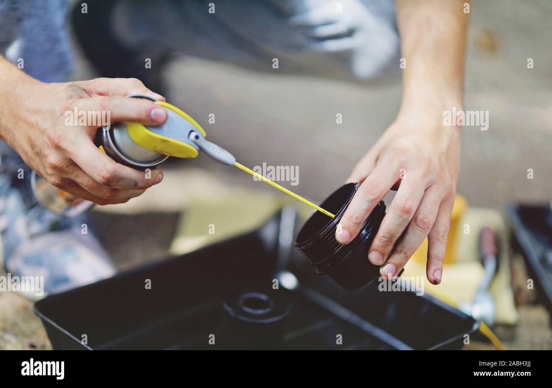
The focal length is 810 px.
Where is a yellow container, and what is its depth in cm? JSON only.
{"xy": [452, 234], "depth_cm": 122.3}
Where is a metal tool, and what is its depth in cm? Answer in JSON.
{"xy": [490, 268], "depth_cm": 120.0}
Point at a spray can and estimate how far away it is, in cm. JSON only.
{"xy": [128, 152], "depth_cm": 82.9}
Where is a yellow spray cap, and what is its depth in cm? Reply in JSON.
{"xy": [167, 133], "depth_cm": 81.2}
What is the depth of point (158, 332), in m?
1.06
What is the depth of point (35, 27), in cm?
114.2
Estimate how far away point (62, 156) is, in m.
0.84
